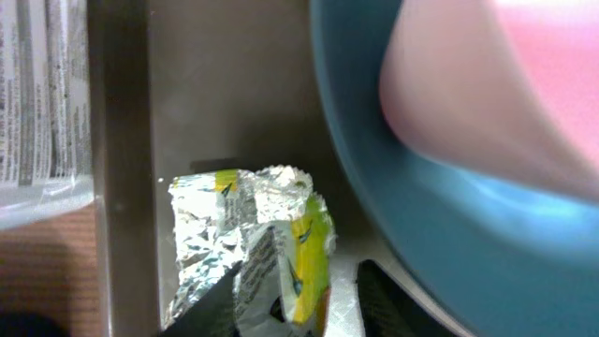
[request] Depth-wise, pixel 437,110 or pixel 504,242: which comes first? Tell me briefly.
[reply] Checking pixel 437,110 against pixel 504,242, the one with less depth is pixel 437,110.
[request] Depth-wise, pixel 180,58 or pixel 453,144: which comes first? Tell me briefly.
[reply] Checking pixel 180,58 against pixel 453,144, the one with less depth is pixel 453,144.
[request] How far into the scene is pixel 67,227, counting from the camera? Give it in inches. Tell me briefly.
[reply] The distance between the lens and pixel 67,227 is 4.9 inches.
